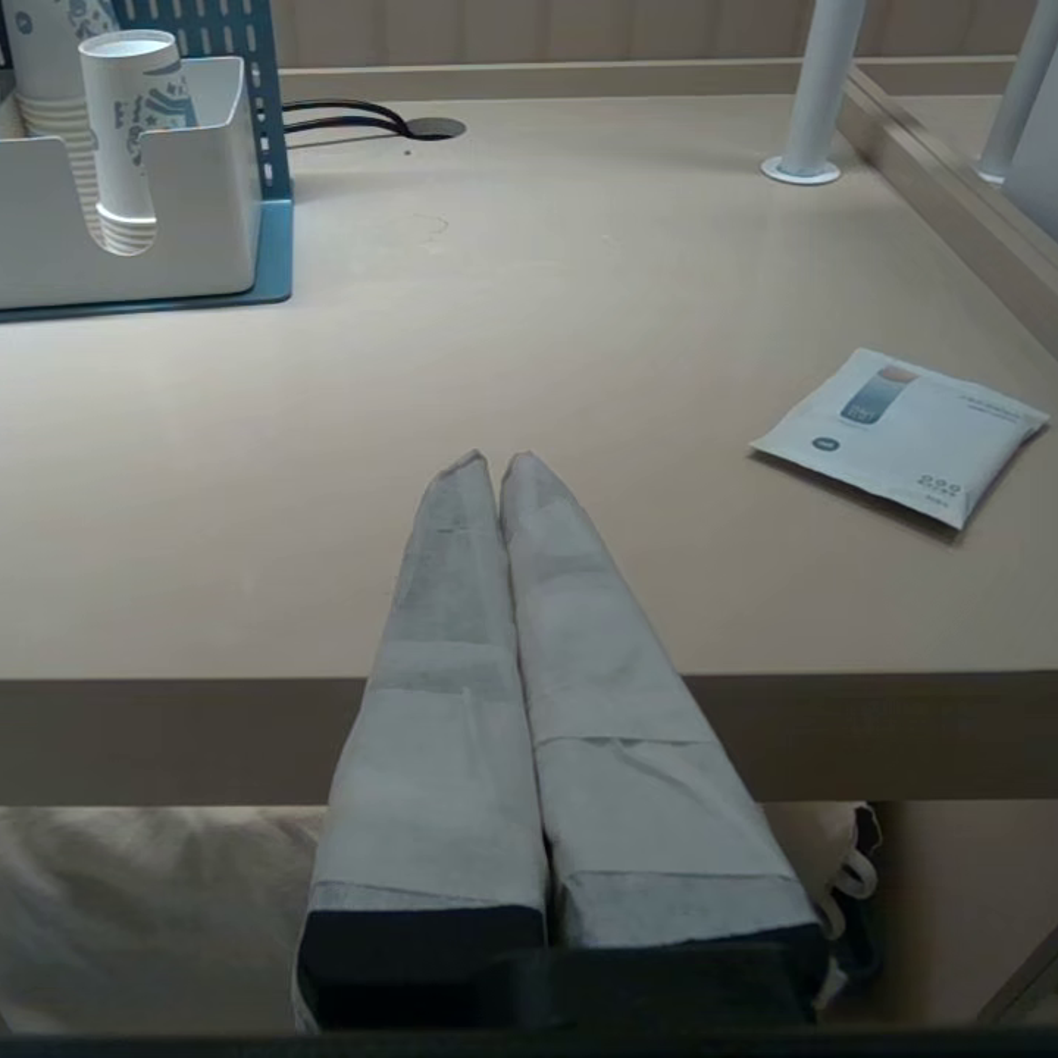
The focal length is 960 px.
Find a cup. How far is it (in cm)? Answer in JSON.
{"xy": [135, 85], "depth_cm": 50.6}
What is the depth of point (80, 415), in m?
0.495
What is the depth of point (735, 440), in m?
0.463
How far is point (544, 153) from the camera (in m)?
0.754
